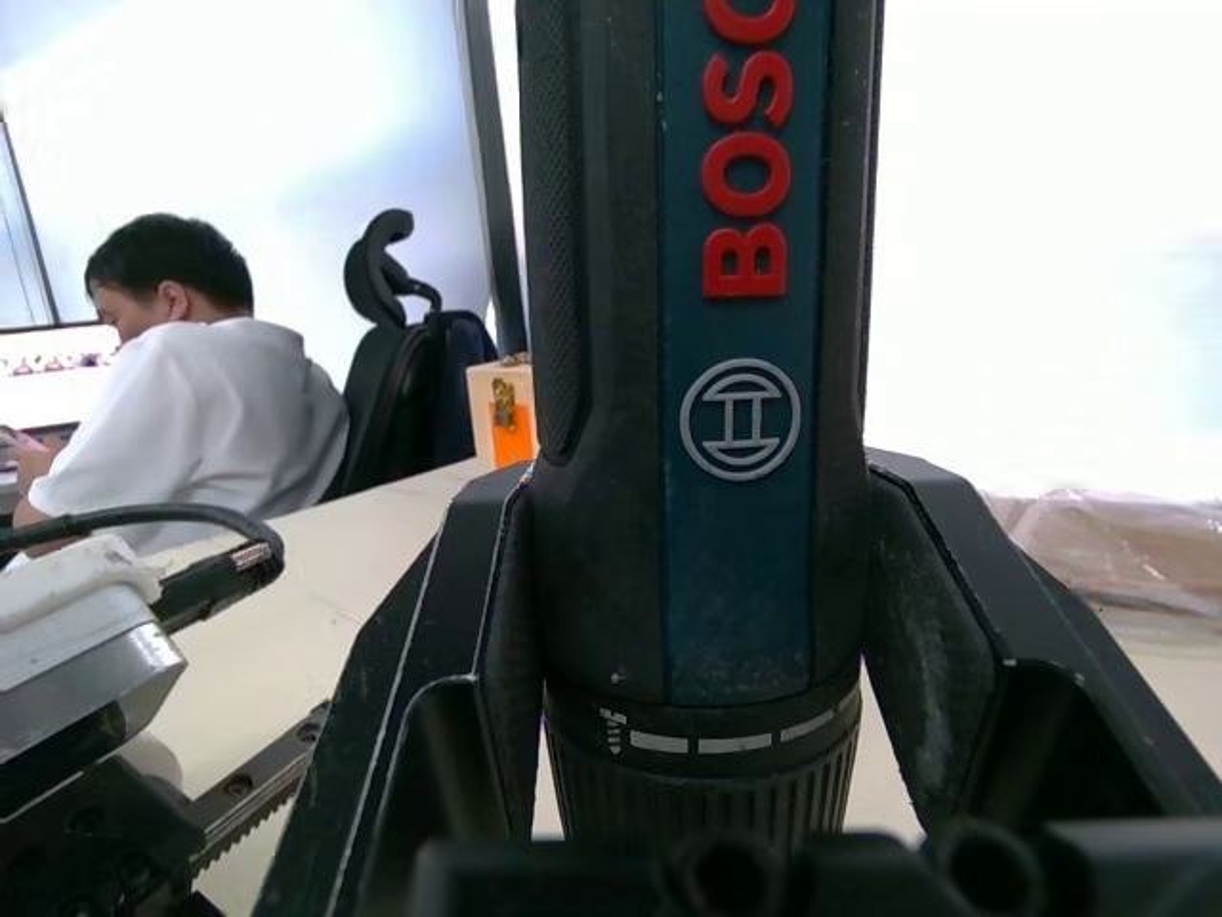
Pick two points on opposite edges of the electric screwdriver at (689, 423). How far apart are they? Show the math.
Actual size ≈ 3.1 cm
Opposite edges: (539, 423), (862, 423)
Apparent size = 862 - 539 = 323 px
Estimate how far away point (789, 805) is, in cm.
8.0
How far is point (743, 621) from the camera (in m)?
0.074
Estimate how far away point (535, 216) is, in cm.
7.0
